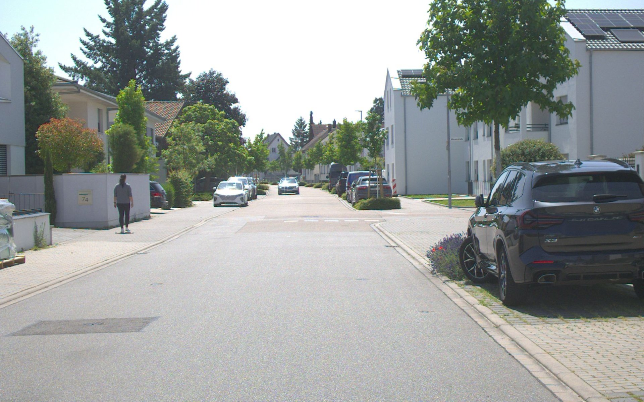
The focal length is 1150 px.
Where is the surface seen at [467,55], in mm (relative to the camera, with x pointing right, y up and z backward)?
(2375, 2270, -18488)

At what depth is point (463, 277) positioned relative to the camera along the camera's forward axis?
17.5 metres

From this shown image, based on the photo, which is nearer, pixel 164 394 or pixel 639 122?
pixel 164 394

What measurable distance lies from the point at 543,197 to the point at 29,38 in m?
35.5

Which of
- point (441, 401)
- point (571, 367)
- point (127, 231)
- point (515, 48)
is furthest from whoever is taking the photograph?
point (127, 231)

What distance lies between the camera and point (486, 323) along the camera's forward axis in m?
12.5

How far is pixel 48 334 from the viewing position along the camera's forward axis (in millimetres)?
11932

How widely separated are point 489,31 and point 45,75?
30291 millimetres

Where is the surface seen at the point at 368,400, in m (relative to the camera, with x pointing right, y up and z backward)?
(0.34, -1.41, -8.03)

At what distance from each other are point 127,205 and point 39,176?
4531 millimetres

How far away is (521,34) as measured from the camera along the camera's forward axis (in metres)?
17.8

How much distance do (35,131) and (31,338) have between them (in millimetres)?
33238

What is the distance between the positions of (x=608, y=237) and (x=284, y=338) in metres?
3.89

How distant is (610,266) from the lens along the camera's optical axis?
12.6 metres

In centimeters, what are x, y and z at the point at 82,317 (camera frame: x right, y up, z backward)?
(-277, -140, -1344)

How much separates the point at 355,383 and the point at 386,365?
944 mm

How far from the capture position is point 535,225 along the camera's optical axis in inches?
502

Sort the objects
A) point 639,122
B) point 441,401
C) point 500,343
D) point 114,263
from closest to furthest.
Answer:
point 441,401
point 500,343
point 114,263
point 639,122

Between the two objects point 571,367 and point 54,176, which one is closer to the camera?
point 571,367

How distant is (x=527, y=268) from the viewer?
499 inches

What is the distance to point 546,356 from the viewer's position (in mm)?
9952

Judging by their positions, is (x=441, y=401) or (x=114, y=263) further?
(x=114, y=263)

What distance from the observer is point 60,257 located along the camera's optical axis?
2409 centimetres
